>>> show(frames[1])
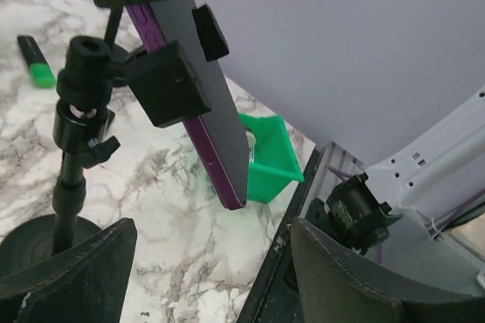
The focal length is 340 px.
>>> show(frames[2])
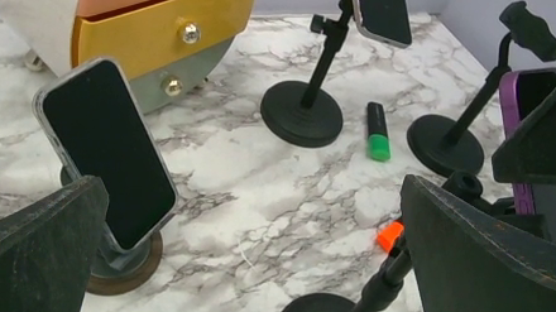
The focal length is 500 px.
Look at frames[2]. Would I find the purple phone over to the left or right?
right
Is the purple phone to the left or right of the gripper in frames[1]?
left
